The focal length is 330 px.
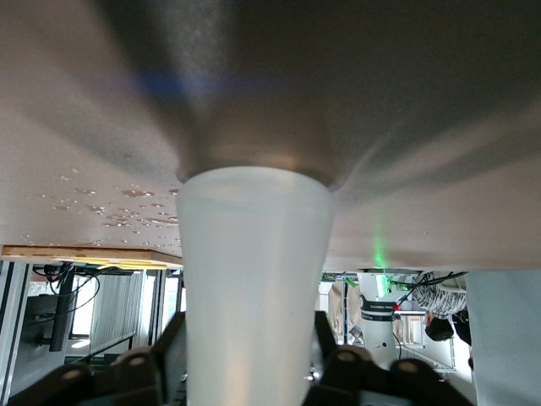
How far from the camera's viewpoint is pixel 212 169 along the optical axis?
0.389ft

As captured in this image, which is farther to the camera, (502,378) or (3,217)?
(502,378)

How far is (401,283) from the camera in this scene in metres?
1.16

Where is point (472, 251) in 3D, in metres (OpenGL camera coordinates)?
(0.258, -0.061, -0.417)

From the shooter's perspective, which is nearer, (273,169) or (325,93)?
(325,93)

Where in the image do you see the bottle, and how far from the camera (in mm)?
(254, 271), 106 mm

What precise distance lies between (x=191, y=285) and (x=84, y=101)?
0.07m

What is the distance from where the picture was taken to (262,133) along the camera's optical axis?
91 mm

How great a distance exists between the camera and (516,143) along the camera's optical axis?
0.303ft

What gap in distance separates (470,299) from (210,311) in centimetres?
222.2

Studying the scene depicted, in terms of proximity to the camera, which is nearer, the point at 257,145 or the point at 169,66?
the point at 169,66

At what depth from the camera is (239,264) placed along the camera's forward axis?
0.350ft

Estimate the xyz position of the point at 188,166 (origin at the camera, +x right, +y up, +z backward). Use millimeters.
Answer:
(-31, 14, -120)

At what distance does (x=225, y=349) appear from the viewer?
10.5 cm

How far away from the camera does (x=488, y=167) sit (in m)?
0.11

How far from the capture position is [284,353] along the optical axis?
0.11 m

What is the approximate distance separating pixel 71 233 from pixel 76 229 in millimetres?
42

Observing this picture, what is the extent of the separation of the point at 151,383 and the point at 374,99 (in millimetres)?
101
